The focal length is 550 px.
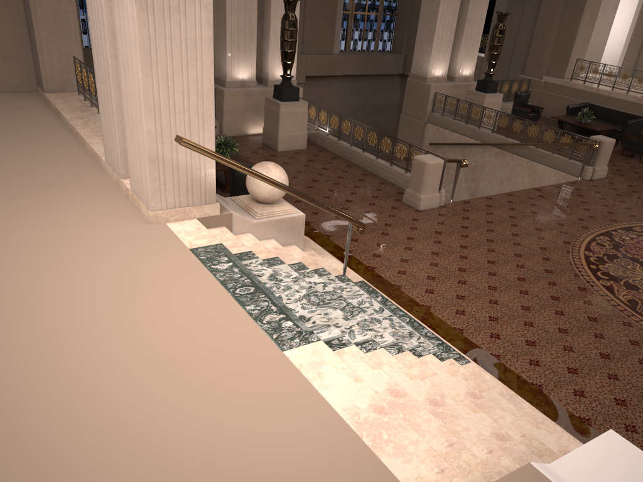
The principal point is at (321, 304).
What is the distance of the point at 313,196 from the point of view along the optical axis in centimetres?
940

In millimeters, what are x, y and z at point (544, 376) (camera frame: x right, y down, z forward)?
(2233, 727, 5551)

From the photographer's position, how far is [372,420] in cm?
339

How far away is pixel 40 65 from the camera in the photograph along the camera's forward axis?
9.32 m

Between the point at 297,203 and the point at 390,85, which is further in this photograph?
the point at 390,85

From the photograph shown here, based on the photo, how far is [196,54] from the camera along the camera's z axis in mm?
5050

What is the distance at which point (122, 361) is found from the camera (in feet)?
12.0

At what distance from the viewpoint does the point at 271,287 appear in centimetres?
497

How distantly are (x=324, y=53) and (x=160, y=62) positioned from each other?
662 inches

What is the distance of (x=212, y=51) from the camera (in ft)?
16.7

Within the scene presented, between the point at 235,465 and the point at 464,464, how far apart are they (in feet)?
4.50

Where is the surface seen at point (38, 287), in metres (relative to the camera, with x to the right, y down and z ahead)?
(-2.24, -0.14, 4.38)

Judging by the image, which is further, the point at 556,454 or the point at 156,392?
the point at 556,454

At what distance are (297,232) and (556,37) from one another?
14282 millimetres

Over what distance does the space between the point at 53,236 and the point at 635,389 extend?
5826 millimetres

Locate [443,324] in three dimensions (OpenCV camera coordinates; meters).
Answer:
(1.38, 0.23, 6.24)

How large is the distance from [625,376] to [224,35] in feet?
32.8

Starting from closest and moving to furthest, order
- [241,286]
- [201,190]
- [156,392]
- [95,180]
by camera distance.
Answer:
[156,392] → [241,286] → [201,190] → [95,180]

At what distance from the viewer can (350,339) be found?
4590mm

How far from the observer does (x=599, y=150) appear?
1144 cm

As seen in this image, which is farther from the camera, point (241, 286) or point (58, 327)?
point (241, 286)

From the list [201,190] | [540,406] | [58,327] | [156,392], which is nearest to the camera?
[156,392]

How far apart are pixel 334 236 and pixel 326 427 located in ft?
16.5
